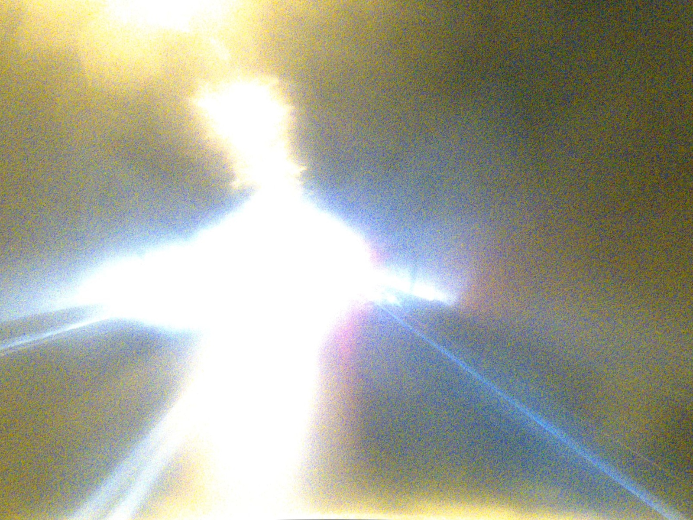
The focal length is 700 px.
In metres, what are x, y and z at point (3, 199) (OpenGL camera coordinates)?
(-7.17, 1.21, -14.45)

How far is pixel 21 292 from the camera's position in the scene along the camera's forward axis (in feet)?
48.8

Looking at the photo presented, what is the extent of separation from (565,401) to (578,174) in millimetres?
4628

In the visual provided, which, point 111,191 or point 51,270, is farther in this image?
point 111,191

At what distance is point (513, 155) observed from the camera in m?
13.5

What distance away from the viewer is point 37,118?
49.9ft

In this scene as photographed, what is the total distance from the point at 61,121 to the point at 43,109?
1358mm

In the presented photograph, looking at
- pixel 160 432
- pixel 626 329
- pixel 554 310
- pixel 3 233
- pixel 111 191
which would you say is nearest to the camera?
pixel 160 432

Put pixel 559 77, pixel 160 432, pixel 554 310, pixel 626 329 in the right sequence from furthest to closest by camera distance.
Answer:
pixel 554 310, pixel 559 77, pixel 626 329, pixel 160 432

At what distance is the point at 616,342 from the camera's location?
354 inches

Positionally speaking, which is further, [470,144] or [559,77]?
[470,144]

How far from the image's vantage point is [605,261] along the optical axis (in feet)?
31.5

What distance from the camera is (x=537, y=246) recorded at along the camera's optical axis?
41.1 ft

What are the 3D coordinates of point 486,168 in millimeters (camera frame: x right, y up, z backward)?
(2985, 1861, -14949)

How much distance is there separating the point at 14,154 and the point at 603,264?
469 inches

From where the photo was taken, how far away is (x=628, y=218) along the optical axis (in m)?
8.88

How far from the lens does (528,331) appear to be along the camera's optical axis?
1233 centimetres

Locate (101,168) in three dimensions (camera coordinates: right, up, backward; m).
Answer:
(-7.08, 2.51, -20.08)

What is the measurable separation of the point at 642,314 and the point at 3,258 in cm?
1260

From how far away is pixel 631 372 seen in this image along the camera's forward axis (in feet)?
27.1

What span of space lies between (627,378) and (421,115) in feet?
36.5

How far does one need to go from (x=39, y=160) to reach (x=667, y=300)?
44.7ft
